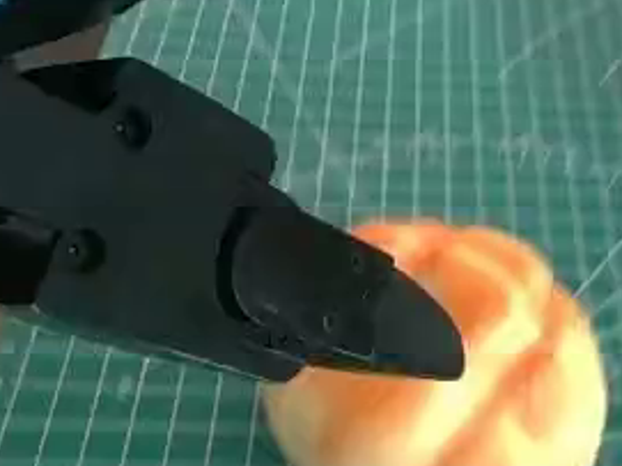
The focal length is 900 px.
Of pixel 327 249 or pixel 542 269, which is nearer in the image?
pixel 327 249

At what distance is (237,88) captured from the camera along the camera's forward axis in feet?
0.96

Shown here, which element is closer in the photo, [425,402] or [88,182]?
[88,182]

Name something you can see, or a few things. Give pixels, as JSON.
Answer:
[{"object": "bun", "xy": [446, 389]}]

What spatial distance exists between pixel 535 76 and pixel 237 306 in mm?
221

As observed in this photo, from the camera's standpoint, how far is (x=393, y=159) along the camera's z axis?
27.4cm

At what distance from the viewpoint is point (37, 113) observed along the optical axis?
8.2 cm

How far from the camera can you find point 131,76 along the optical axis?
0.09 m

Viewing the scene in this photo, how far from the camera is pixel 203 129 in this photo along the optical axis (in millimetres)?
95

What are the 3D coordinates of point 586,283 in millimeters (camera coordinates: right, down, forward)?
(76, 14, 245)

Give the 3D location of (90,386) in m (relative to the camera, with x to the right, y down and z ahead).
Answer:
(-0.052, 0.036, 0.235)

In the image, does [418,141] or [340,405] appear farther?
[418,141]

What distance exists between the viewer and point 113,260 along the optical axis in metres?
0.09

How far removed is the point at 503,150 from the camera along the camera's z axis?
0.27 meters

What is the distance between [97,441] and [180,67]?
0.407ft

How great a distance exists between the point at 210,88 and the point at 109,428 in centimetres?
11.3

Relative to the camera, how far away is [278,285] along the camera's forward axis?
0.10 meters

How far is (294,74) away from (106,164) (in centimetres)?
21.4
